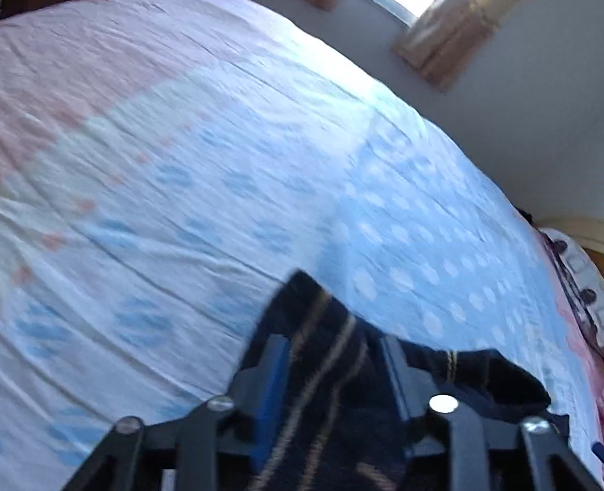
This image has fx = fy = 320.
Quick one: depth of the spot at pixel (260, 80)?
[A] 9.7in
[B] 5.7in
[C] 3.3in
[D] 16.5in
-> D
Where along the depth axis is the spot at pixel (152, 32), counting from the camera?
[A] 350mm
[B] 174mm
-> A
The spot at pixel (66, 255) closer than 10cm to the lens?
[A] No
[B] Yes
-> A
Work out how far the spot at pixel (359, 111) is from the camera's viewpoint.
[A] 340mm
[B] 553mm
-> B
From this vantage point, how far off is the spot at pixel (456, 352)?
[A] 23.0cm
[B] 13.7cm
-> A
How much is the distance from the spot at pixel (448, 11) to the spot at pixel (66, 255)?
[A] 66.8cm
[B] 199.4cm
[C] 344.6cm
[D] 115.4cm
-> B
